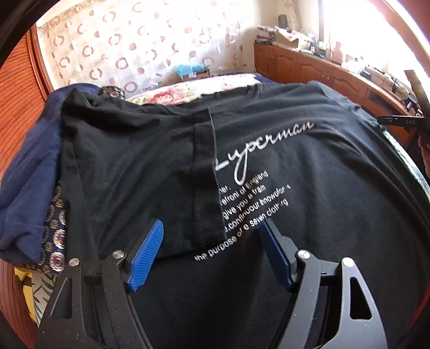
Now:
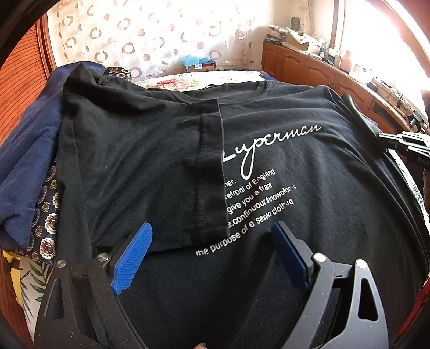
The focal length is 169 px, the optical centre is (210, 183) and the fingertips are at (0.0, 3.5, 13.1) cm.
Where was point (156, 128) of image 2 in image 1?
[152, 143]
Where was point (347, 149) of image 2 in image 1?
[342, 143]
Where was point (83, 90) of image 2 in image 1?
[79, 114]
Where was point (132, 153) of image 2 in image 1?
[131, 168]
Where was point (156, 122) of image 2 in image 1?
[152, 136]
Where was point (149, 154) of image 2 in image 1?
[146, 168]
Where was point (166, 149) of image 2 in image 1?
[162, 162]
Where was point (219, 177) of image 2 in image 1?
[214, 184]
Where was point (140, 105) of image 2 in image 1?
[135, 123]
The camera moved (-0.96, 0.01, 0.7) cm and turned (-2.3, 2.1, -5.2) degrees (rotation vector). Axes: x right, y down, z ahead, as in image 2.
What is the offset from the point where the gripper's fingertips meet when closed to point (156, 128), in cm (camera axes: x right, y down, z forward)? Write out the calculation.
Match in image 1: (152, 143)
Lens distortion: small
Corrected for the turn = (152, 143) rotated by (2.3, -2.1, 5.2) degrees = (149, 130)
Parallax in x = 149 - 156 = -7 px, too small to triangulate
Depth ≈ 17.1 cm
Right of the camera ≈ -5.9 cm
Down from the camera ≈ -6.0 cm
Offset = (right, down, depth) - fingertips = (-5.9, -6.0, 17.1) - (0.0, 3.5, 13.1) = (-5.9, -9.5, 4.0) cm
Between the fingers? no
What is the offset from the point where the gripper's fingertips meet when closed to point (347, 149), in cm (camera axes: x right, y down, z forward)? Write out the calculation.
Match in image 1: (342, 143)
Lens distortion: too large to triangulate
Depth ≈ 16.8 cm
Right of the camera ≈ 18.4 cm
Down from the camera ≈ -4.6 cm
Offset = (right, down, depth) - fingertips = (18.4, -4.6, 16.8) - (0.0, 3.5, 13.1) = (18.4, -8.1, 3.7) cm
Between the fingers? no
